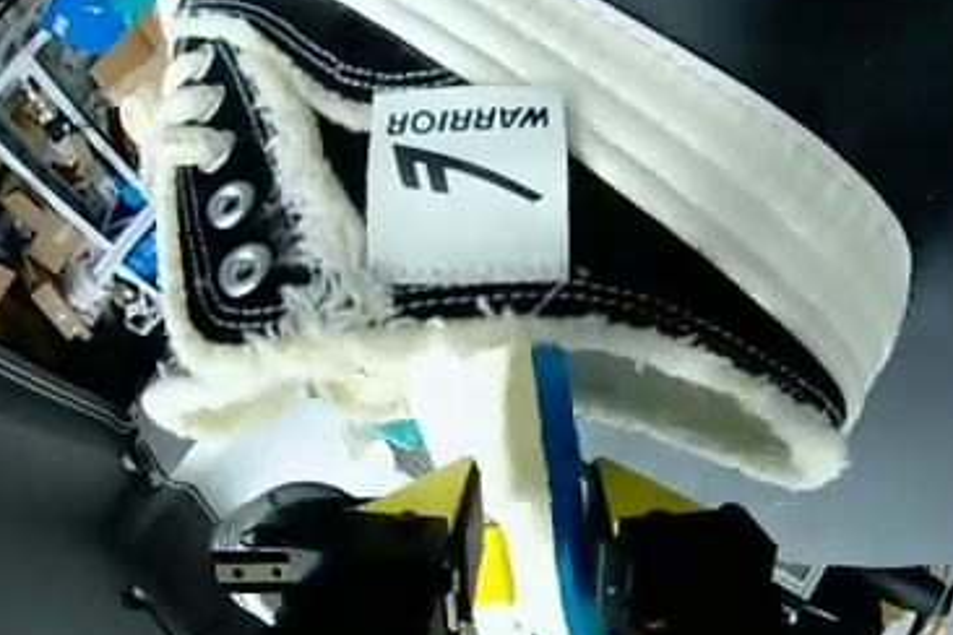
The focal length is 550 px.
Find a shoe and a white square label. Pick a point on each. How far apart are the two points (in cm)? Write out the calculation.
Shoe: pixel (725, 300), depth ≈ 8.8 cm
White square label: pixel (469, 165), depth ≈ 9.2 cm
Offset across the image ≈ 4.9 cm
Depth offset = 9.2 - 8.8 = 0.4 cm
Total distance = √(offset across the image² + depth offset²) = √(4.9² + 0.4²) = 4.9 cm
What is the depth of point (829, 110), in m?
0.088
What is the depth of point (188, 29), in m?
0.123
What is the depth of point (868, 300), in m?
0.089
